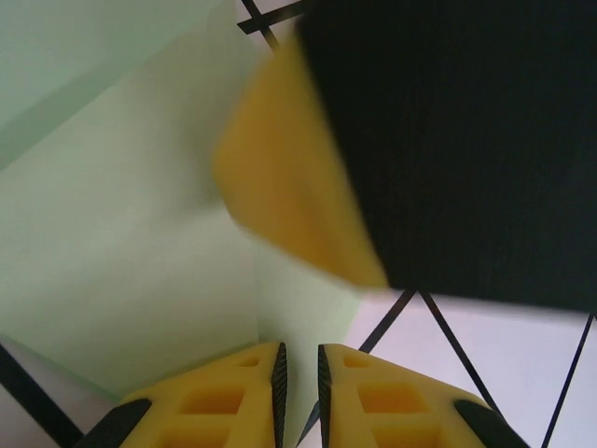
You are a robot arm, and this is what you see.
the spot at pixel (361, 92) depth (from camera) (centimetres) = 4.0
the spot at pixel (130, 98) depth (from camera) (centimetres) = 8.9
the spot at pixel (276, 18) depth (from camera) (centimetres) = 11.7
